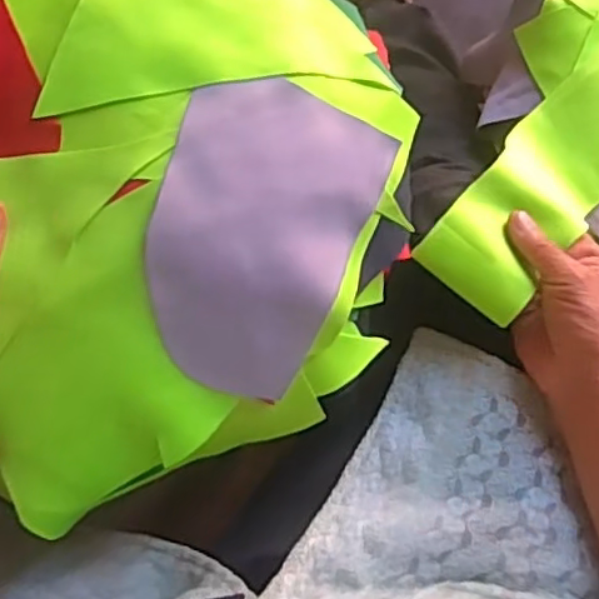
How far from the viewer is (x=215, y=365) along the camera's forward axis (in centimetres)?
41.6

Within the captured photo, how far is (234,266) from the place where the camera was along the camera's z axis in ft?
1.333

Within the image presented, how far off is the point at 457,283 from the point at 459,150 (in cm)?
16.7

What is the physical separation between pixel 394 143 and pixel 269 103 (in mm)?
81

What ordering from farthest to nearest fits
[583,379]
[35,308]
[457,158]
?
1. [457,158]
2. [583,379]
3. [35,308]

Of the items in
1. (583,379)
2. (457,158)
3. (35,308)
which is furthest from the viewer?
(457,158)

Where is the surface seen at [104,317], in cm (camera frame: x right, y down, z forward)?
(-10.5, 0.8, 40.8)

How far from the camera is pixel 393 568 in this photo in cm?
44.8

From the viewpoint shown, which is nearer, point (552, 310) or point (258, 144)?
point (258, 144)

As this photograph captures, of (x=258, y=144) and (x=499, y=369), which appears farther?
(x=499, y=369)

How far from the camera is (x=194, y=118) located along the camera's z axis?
0.405 meters

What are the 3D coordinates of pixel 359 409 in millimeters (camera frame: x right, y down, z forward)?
(39, 68, 504)

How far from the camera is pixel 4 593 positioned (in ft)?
1.534

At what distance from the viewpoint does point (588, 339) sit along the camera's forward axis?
45.4cm

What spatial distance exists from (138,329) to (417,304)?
19.3 cm

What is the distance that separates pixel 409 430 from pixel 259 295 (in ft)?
0.493

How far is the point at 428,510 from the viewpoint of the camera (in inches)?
18.35

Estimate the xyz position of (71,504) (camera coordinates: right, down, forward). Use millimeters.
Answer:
(-124, 108, 430)

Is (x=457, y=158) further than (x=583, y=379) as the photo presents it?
Yes

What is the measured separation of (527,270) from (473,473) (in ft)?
0.422

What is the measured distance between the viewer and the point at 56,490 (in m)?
0.426

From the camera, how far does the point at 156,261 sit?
39.9 cm

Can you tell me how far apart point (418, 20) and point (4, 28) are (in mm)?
472
